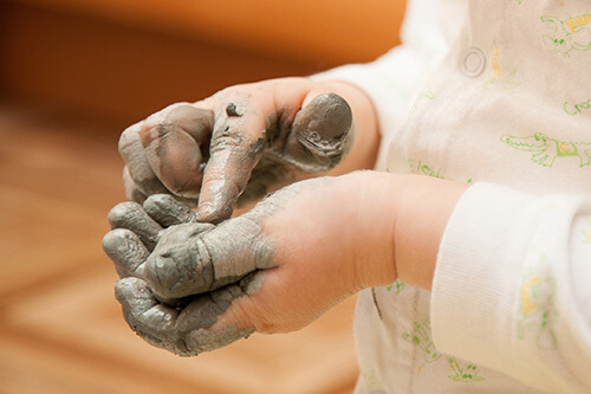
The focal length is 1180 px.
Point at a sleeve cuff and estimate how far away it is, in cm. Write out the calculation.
Pixel: (479, 273)
Endpoints: (467, 359), (495, 186)
Size in the image = sqrt((495 - 467)^2 + (359 - 186)^2) = 175 px
Real size ≈ 6.0 cm
Distance = focal length * real size / size in the image = 1180 * 6.0 / 175 = 40.5 cm
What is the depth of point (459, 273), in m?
0.40
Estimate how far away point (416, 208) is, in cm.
41.6
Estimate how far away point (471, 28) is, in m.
0.50
